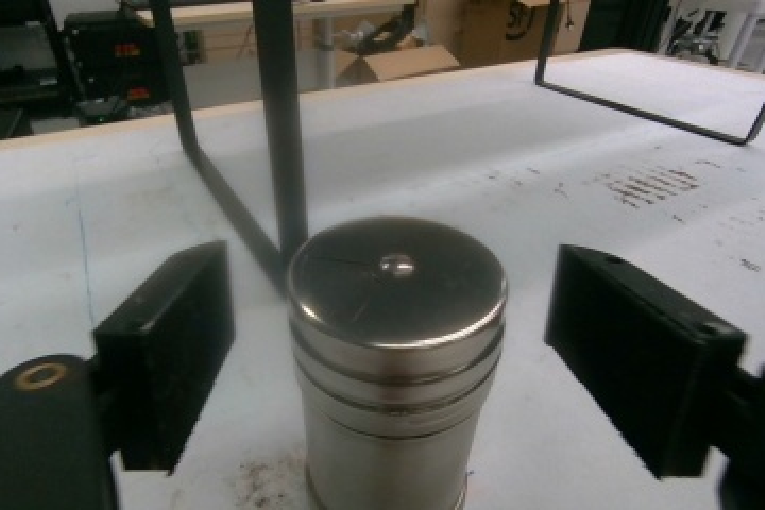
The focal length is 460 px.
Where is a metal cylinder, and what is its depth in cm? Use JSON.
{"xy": [398, 281], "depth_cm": 8.1}
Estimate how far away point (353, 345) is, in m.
0.07
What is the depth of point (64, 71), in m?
2.33
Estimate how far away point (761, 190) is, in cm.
28.0
